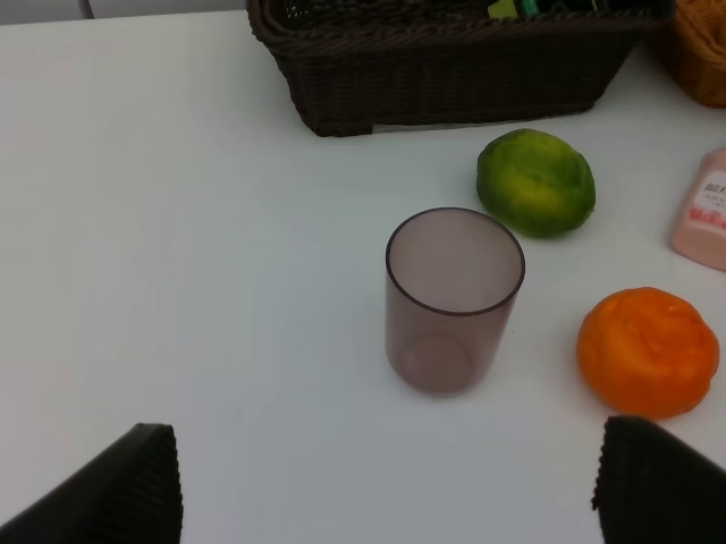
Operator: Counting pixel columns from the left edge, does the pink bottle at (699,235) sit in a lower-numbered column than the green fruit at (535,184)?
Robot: No
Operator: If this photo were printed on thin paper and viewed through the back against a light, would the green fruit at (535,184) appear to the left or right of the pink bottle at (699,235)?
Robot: Right
